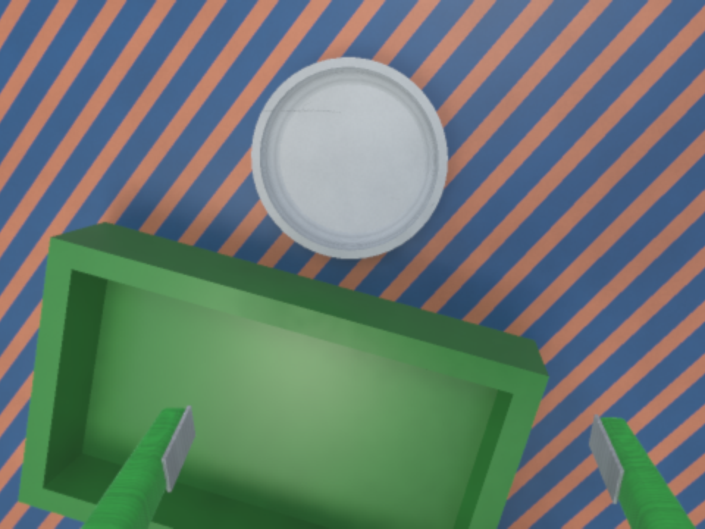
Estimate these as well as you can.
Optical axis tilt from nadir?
15°

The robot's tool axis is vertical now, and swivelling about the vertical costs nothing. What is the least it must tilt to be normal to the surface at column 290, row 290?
90°

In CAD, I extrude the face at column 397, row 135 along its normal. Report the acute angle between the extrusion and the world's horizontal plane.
90°

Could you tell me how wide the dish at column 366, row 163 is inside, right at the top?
0.06m

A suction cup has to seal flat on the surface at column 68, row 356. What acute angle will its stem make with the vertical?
90°

